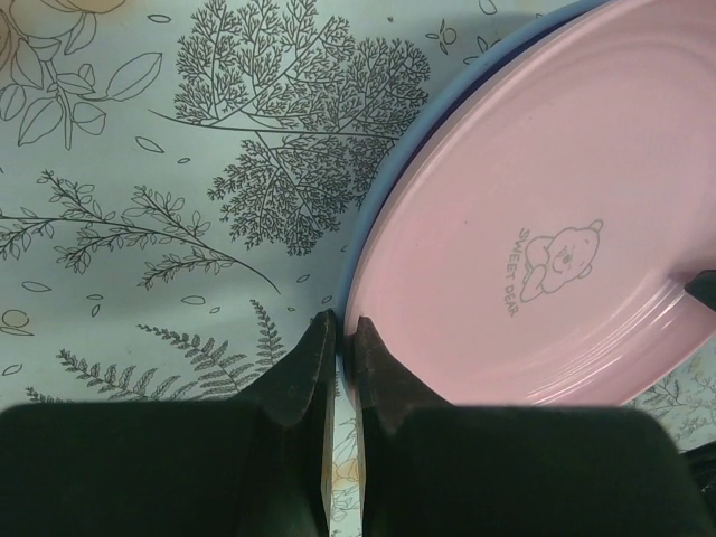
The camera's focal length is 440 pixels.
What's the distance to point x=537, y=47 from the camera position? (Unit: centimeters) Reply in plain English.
The camera is 11.9 cm from point x=537, y=47.
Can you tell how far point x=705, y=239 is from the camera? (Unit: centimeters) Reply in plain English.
19.7 cm.
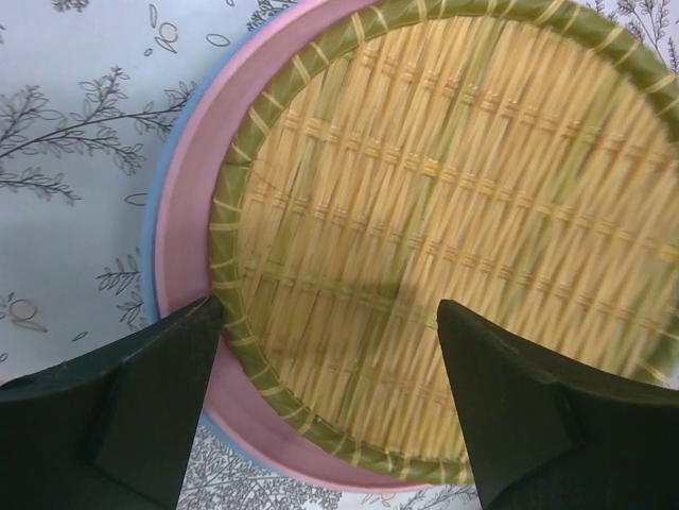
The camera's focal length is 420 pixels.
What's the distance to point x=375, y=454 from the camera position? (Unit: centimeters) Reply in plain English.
The camera is 17.3 cm from point x=375, y=454.
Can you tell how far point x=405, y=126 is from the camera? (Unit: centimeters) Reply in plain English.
15.1 cm.
